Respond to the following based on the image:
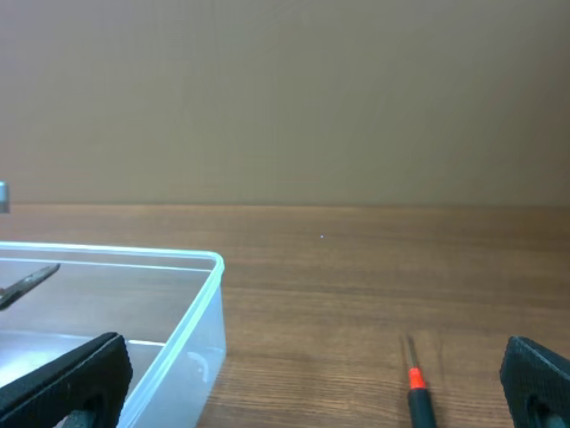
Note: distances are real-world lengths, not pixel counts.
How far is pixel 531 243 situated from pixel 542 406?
0.489m

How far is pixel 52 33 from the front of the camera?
0.610 metres

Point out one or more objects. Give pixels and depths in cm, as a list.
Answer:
- plain brown wall (321, 96): 57.5 cm

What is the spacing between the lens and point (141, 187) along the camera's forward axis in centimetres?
69.9

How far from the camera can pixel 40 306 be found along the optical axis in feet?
1.266

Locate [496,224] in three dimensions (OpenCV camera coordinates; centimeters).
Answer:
(30.9, 1.5, 53.6)

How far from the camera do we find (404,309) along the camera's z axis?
1.275ft

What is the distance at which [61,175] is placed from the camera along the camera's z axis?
2.358 ft

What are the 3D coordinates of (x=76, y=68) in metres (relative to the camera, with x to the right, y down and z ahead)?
(-0.324, -0.228, 0.627)

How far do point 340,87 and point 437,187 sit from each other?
0.220 meters

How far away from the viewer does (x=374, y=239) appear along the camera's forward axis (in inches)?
20.66

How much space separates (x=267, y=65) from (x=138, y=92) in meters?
0.214

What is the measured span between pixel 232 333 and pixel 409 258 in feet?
0.770

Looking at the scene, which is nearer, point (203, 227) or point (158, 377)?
point (158, 377)

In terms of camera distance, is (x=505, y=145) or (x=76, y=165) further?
(x=76, y=165)

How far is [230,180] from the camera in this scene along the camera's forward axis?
26.04 inches

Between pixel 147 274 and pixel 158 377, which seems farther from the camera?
pixel 147 274

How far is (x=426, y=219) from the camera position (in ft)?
1.865
